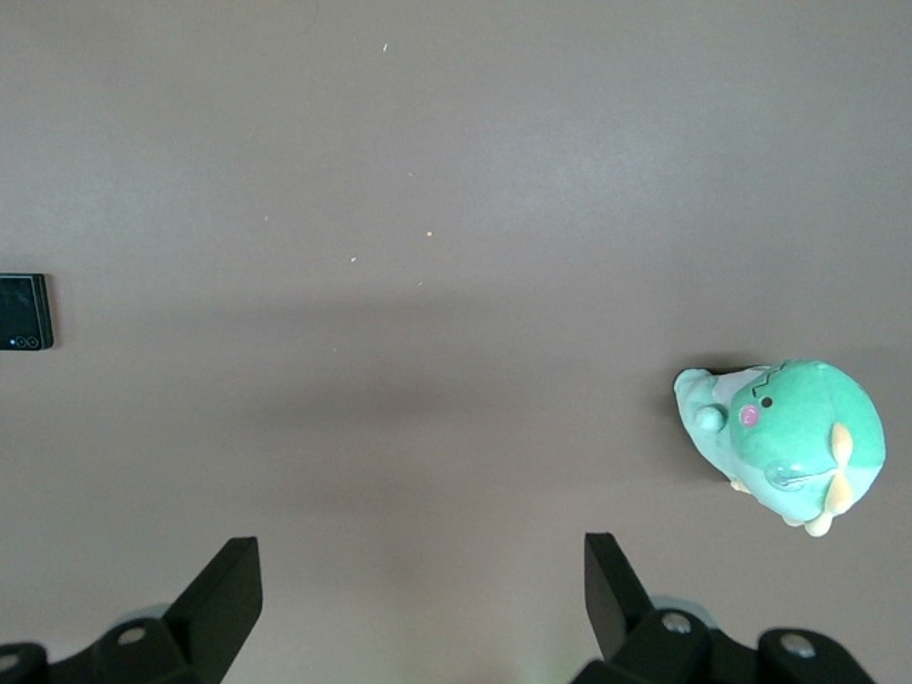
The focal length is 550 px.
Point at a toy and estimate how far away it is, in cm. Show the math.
Location: (793, 431)
Opposite edges: (733, 373), (858, 498)
Size in the image = sqrt((858 - 733)**2 + (498 - 373)**2) = 177 px
Real size ~ 14.0 cm
Distance = focal length * real size / size in the image = 550 * 14.0 / 177 = 43.5 cm
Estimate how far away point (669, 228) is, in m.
0.533
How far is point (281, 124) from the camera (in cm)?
54.1
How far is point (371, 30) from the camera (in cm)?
51.6
